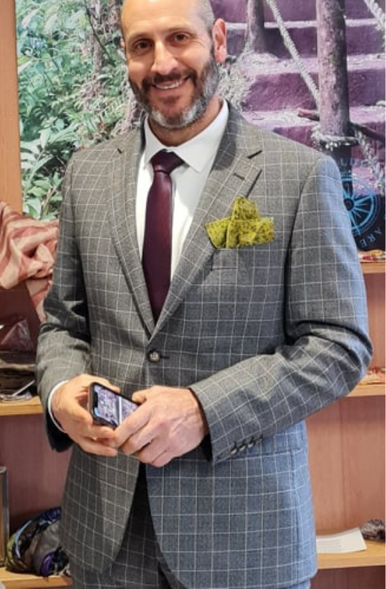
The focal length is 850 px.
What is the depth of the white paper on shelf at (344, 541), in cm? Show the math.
Endpoints: (316, 548), (363, 538)
Physical span ≈ 13.0 cm
Span in pixels = √((363 − 316)² + (548 − 538)²) = 48 px
Depth = focal length × physical span ÷ span in pixels = 850 × 13.0 ÷ 48 = 230.2 cm
